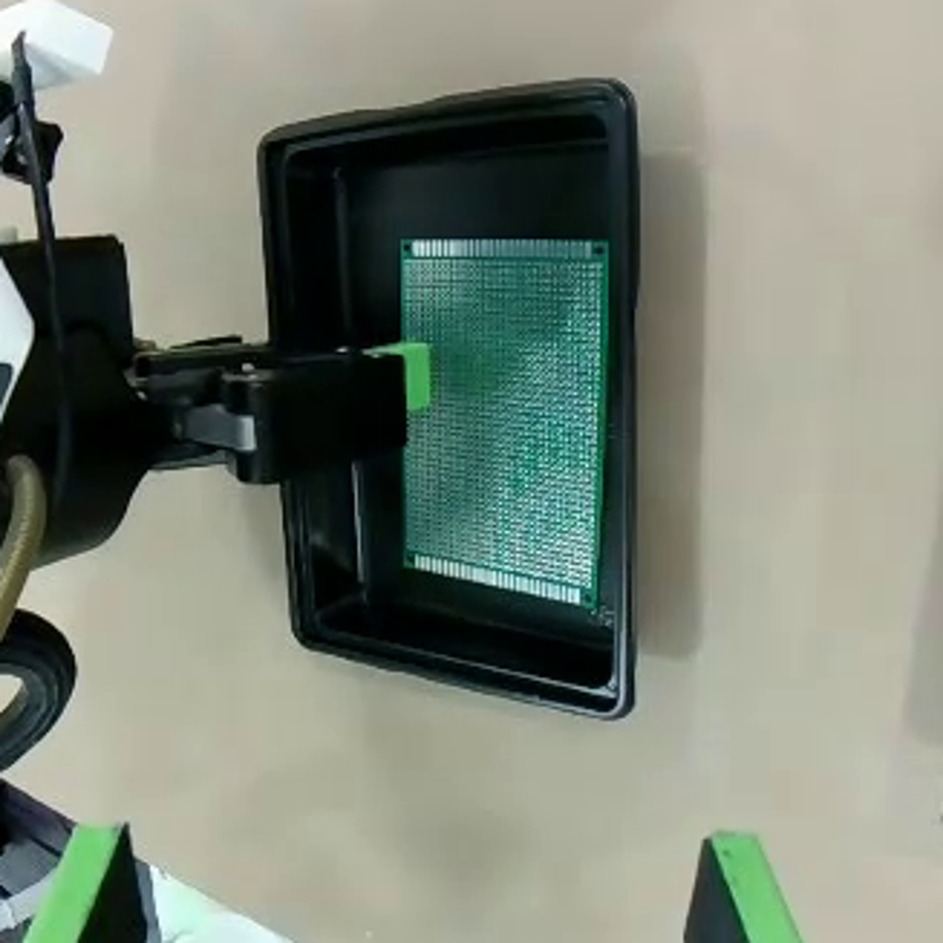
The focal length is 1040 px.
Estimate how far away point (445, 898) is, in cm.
42.3
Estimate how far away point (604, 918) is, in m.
0.374
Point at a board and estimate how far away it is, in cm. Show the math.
Location: (506, 419)
Opposite edges: (500, 240), (500, 589)
Size in the image = 589 − 240 = 349 px
Actual size ≈ 12.0 cm
Distance = focal length × actual size ÷ size in the image = 1040 × 12.0 ÷ 349 = 35.8 cm
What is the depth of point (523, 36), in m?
0.300
